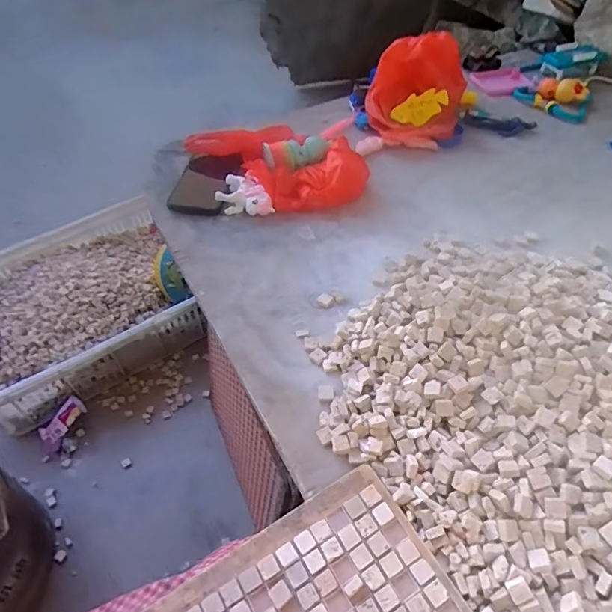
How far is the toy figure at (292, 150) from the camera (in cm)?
74.6
